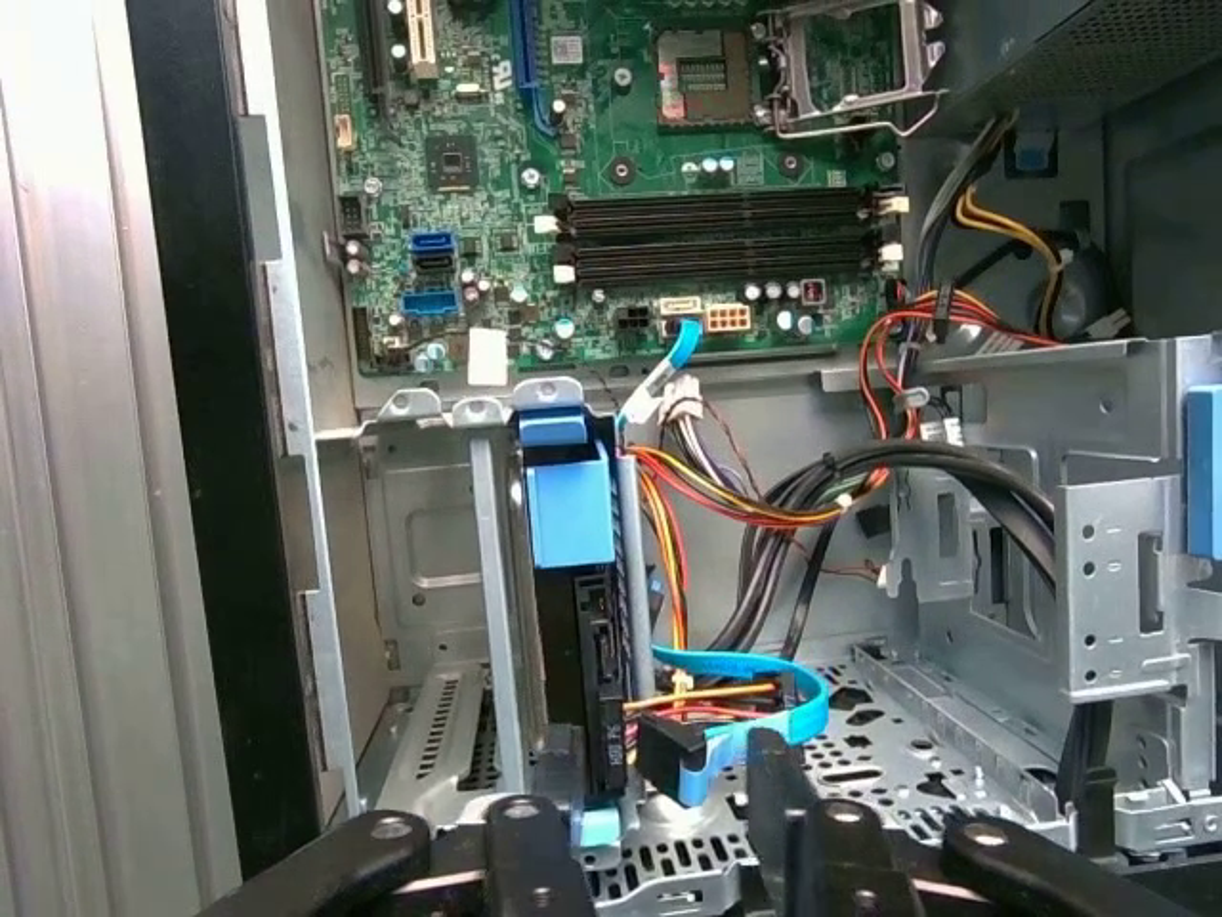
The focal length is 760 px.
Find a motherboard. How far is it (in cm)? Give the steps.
Pixel: (566, 182)
Opposite edges: (337, 187), (892, 187)
Apparent span = 892 - 337 = 555 px
Physical span ≈ 24.1 cm
Depth = focal length × physical span / apparent span = 760 × 24.1 / 555 = 33.0 cm
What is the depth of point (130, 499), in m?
0.334
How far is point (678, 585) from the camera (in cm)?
29.2
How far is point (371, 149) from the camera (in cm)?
31.8
